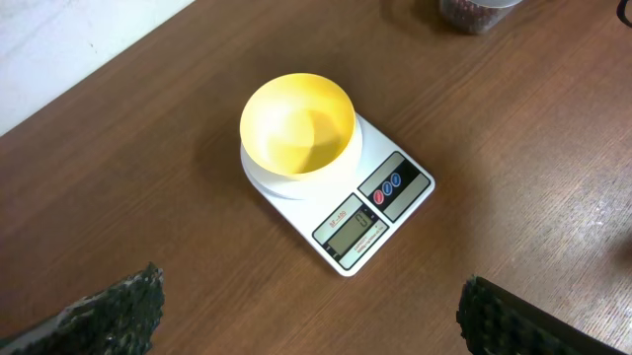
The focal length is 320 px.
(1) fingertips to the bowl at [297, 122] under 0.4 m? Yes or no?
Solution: yes
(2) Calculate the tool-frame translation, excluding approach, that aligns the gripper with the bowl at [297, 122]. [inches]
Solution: left 0.9 in, down 1.4 in
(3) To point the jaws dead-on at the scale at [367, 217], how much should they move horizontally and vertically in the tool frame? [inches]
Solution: right 2.2 in, down 4.8 in
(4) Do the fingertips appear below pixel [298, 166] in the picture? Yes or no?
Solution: yes
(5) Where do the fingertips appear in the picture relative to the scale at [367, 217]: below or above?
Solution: below
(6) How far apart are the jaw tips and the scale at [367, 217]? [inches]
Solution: 10.4 in
